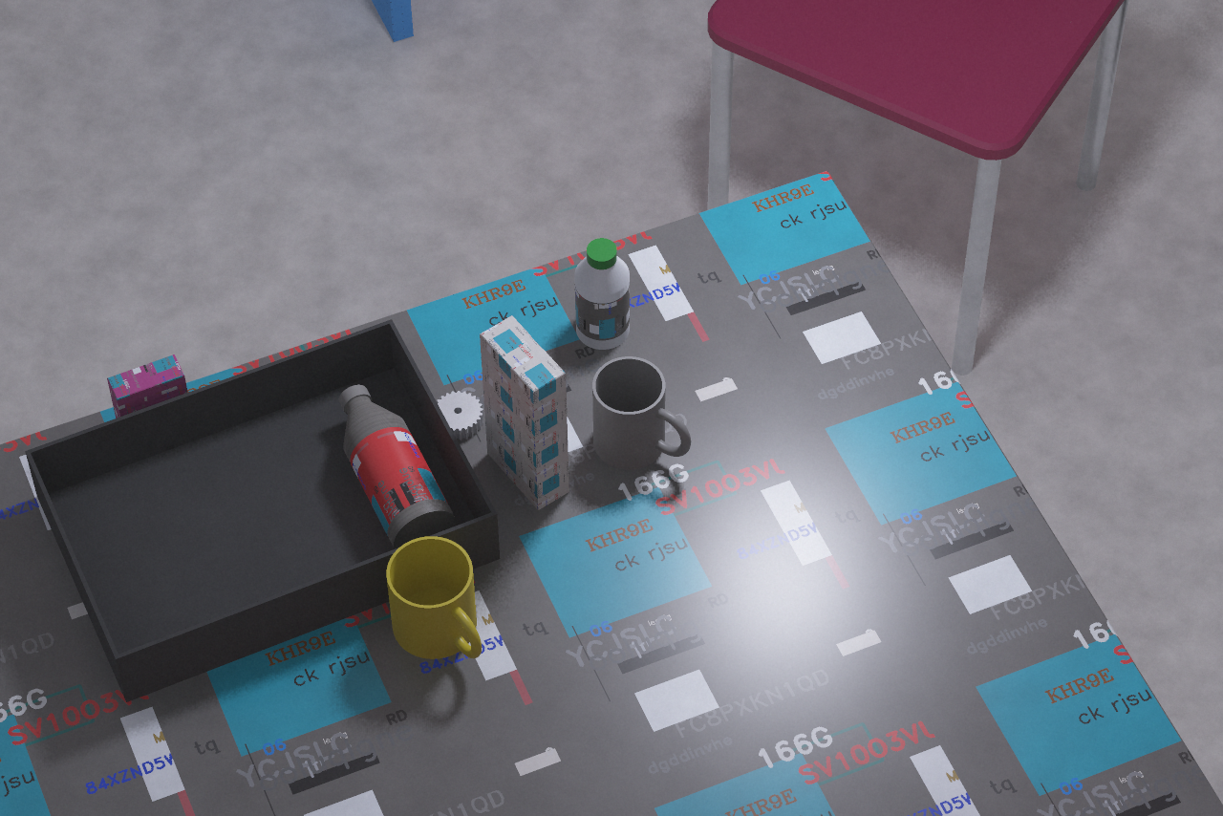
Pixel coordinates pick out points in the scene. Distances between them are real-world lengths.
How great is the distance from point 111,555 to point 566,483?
1.455 ft

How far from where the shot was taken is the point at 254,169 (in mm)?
4399

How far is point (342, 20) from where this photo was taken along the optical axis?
457.3cm

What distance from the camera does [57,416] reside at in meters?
4.139

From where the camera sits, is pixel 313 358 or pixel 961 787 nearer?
pixel 961 787

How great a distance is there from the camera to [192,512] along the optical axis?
3027mm

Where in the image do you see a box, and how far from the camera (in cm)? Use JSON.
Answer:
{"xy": [525, 412], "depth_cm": 292.2}

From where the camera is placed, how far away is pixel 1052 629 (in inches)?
115.88

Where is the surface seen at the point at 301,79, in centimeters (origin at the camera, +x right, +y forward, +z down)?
(-44.8, 450.3, -47.4)

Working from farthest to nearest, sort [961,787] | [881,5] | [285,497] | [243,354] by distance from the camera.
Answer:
[243,354]
[881,5]
[285,497]
[961,787]

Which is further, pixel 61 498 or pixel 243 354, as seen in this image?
pixel 243 354

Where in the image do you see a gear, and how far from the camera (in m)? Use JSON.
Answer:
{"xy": [461, 414], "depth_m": 3.080}

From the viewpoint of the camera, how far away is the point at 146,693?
9.529 ft

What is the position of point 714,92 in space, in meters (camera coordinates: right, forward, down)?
(0.133, 4.020, -0.408)

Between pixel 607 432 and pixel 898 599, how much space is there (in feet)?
1.065

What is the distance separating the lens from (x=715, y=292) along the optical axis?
10.474ft

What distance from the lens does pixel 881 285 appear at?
125.87 inches

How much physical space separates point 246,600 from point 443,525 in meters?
0.201

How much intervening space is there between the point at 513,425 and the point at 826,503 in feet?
1.045
